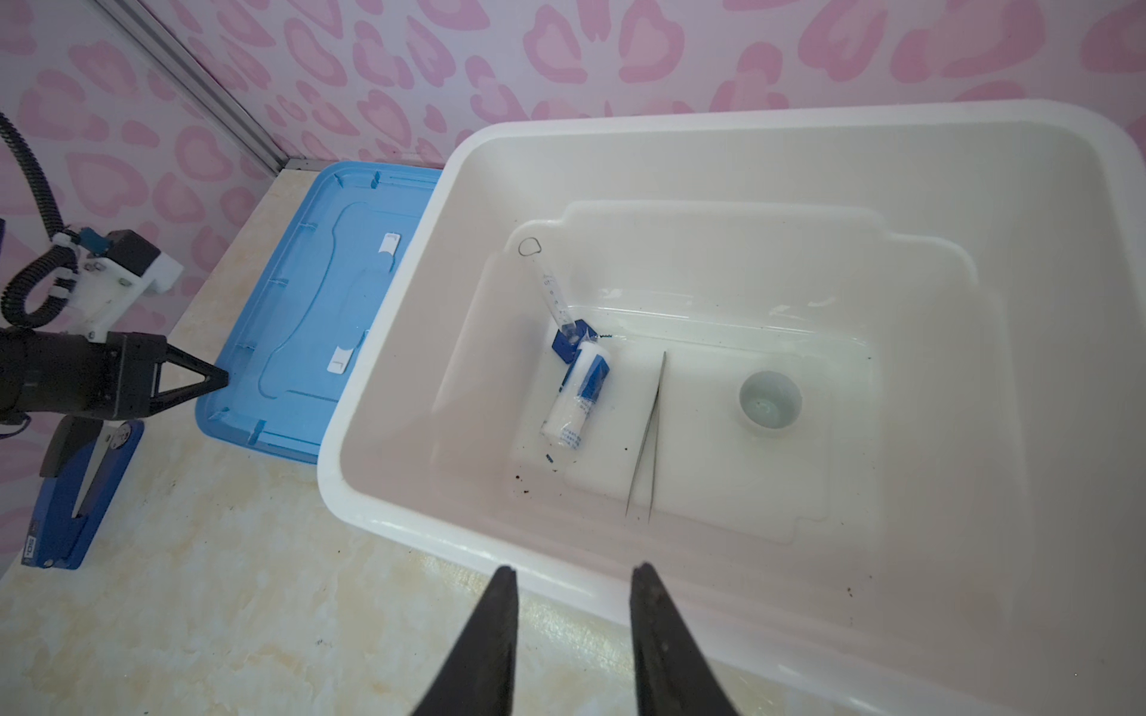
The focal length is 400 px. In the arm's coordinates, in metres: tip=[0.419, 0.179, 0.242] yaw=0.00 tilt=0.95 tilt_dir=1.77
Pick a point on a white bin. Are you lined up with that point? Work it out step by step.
White bin: at (807, 174)
Where the gripper would land if it went straight down: (607, 580)
Error right in the picture ~ 0.117 m
Error up in the picture ~ 0.187 m
Picture right, in the arm's axes = (cos(yaw), sin(yaw)) = (cos(0.00), sin(0.00)) = (1.000, 0.000)
Picture up, in the arm's axes = (-sin(yaw), cos(yaw)) = (0.000, 1.000)
Move = error right * picture right + error up * picture up = 0.117 * (1.000, 0.000) + 0.187 * (0.000, 1.000) = (0.117, 0.187) m
New position = tip + move = (0.419, 0.179) + (0.117, 0.187) = (0.536, 0.366) m
Distance to move = sqrt(0.117**2 + 0.187**2) = 0.221 m
Lined up (within 0.02 m)? 0.221 >= 0.02, so no
